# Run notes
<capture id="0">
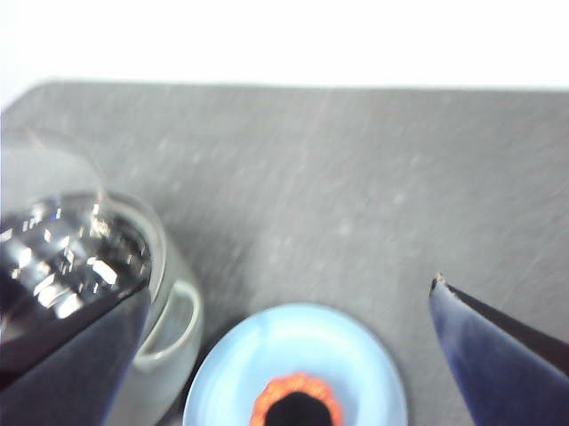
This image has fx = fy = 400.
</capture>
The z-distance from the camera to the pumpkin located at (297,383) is 13 in.
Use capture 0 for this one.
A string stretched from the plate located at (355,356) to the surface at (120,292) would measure 13 in.
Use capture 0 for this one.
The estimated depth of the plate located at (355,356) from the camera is 16 in.
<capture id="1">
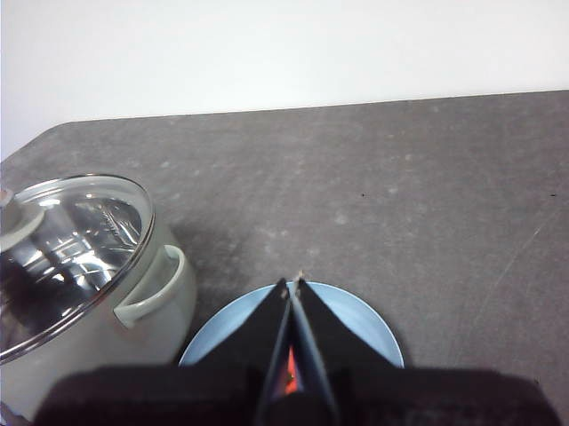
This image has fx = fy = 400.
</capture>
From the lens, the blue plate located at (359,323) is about 15 in away.
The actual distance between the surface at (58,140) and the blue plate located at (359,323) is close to 33 in.
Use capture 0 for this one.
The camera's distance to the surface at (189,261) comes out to 20 in.
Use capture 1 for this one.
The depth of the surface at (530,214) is 18 in.
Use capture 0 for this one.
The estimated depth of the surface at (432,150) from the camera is 24 in.
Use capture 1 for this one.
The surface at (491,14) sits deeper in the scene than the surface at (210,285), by 6 in.
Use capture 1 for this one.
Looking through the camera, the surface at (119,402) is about 2 in away.
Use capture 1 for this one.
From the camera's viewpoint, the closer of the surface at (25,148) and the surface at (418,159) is the surface at (418,159).
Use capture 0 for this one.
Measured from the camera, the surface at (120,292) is 4 in away.
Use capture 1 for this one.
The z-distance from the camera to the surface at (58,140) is 36 in.
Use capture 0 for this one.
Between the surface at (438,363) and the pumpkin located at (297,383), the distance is 6 in.
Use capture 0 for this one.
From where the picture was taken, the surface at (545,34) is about 24 in away.
